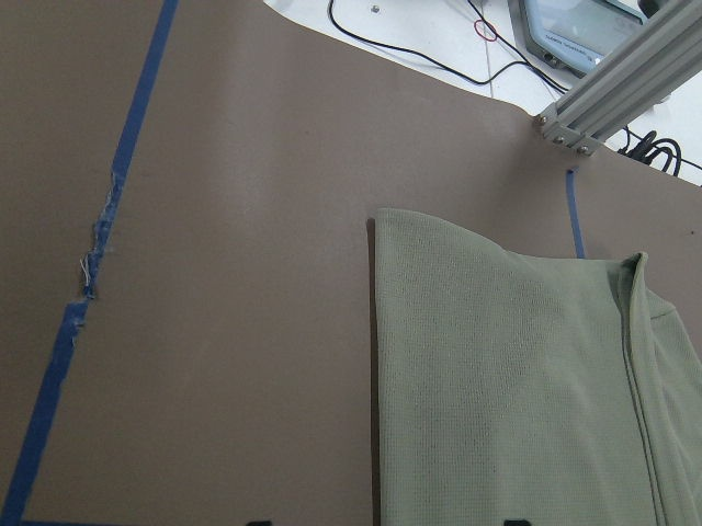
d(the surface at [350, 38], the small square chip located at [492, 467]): No small square chip visible.
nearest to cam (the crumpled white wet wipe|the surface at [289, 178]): Crumpled white wet wipe not found.
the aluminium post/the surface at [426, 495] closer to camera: The surface at [426, 495].
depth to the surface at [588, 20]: 864mm.
